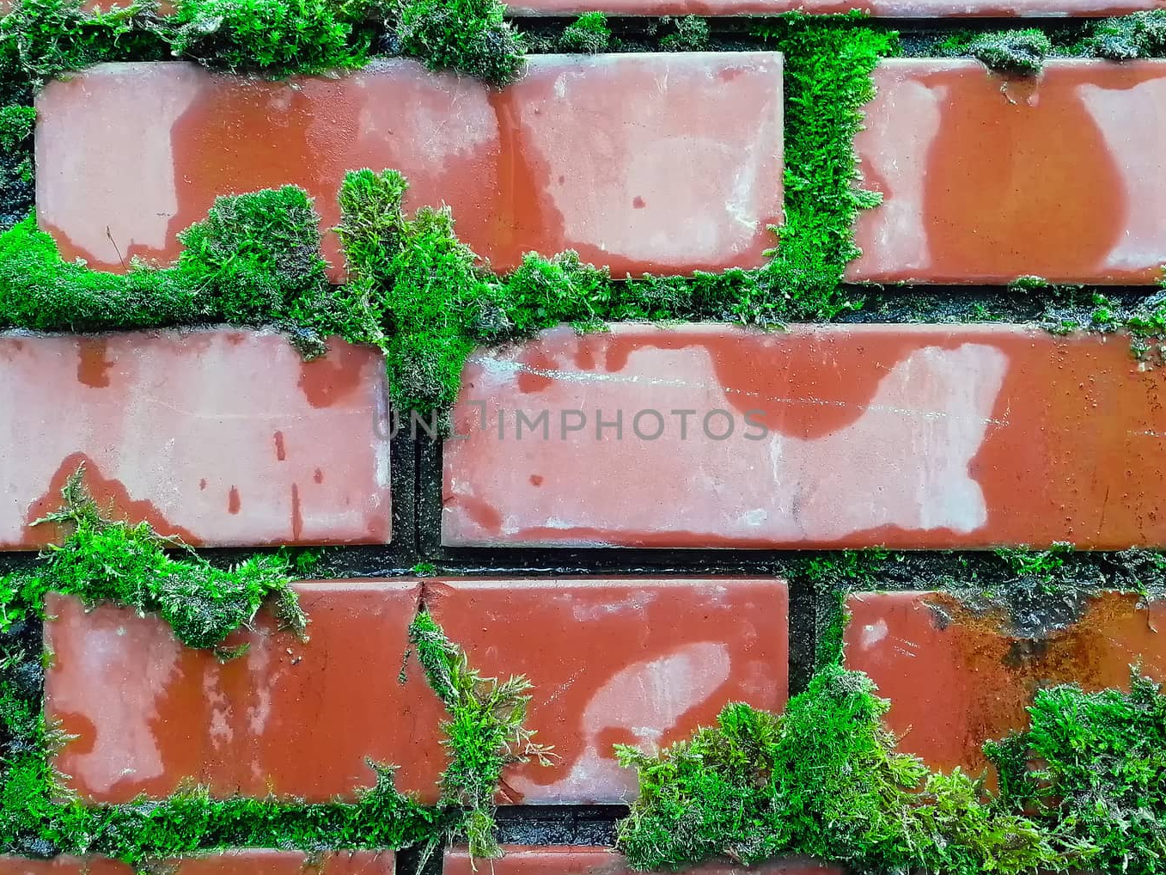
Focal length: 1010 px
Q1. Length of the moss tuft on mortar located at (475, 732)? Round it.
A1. It's about 3 inches long.

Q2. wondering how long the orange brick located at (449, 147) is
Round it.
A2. Roughly 9 inches.

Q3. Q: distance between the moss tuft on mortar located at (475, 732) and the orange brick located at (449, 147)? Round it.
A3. Somewhere around 7 inches.

